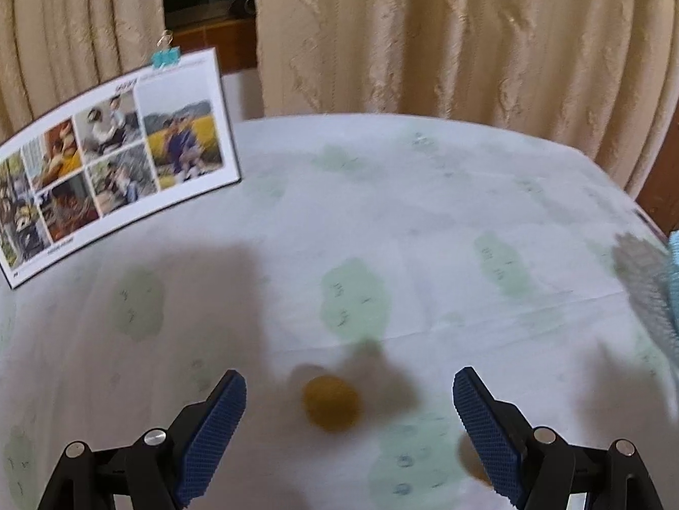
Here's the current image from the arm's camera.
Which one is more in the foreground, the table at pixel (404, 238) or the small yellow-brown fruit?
the small yellow-brown fruit
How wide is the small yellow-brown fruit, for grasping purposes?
1.1 inches
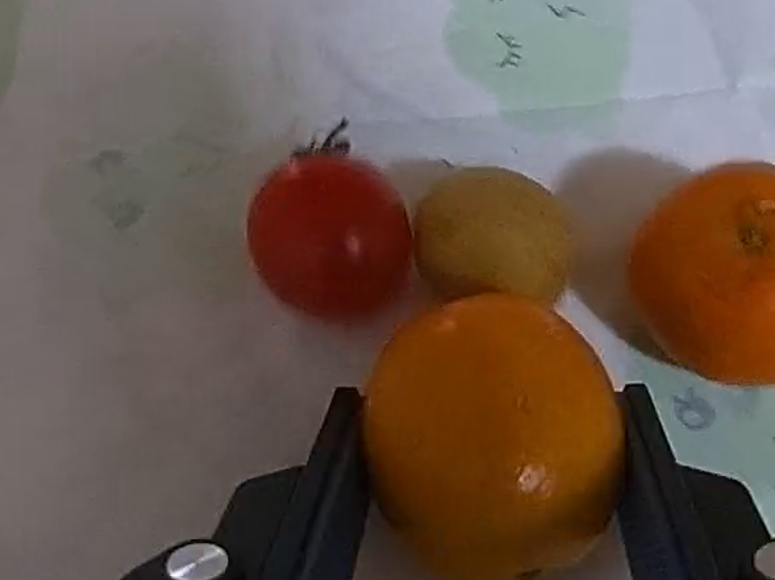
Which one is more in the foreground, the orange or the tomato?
the orange
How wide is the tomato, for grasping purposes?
1.1 inches
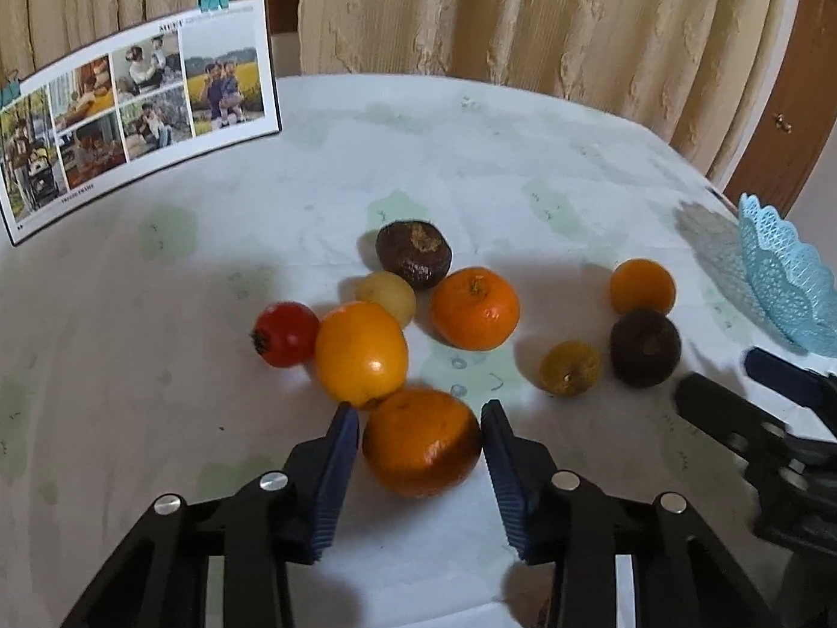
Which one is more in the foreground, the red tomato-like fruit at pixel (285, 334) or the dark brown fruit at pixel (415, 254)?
the red tomato-like fruit
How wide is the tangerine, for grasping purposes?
1.6 inches
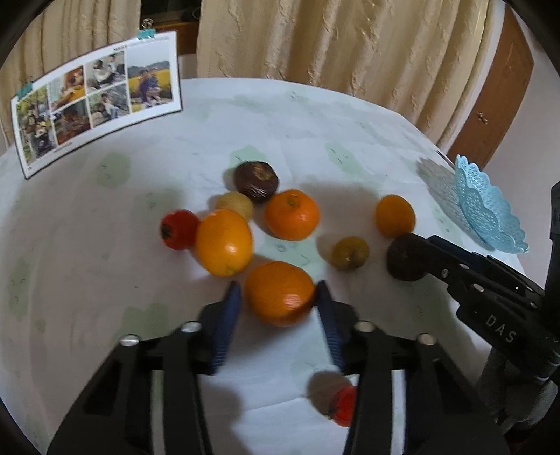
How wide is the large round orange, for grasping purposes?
1.5 inches
